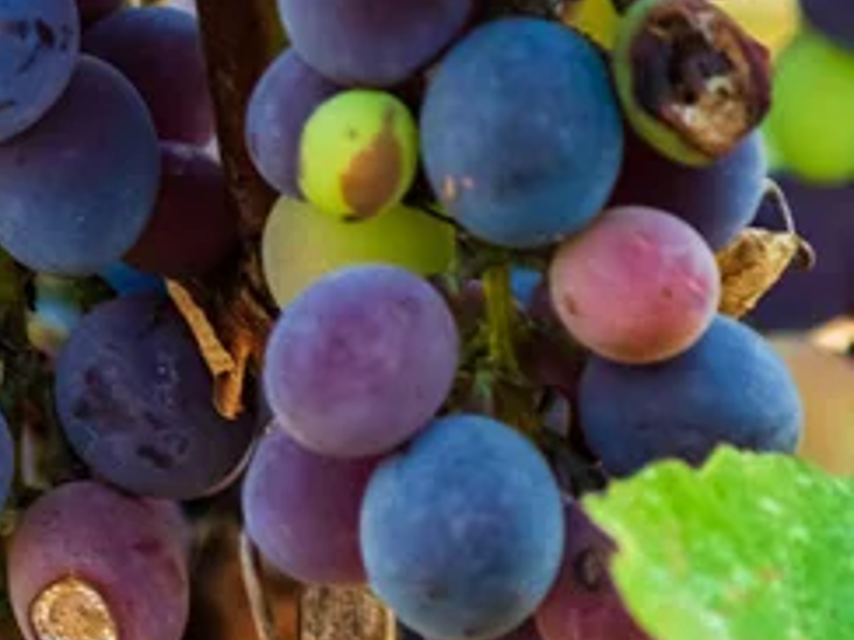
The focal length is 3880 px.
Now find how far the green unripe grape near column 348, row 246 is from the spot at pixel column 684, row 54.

approx. 1.1 in

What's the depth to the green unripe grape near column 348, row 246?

approx. 11.0 in

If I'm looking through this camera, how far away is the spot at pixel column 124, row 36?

approx. 11.9 in

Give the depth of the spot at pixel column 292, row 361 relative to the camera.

approx. 10.6 in

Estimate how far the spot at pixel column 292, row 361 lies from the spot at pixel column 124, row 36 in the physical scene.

approx. 1.7 in

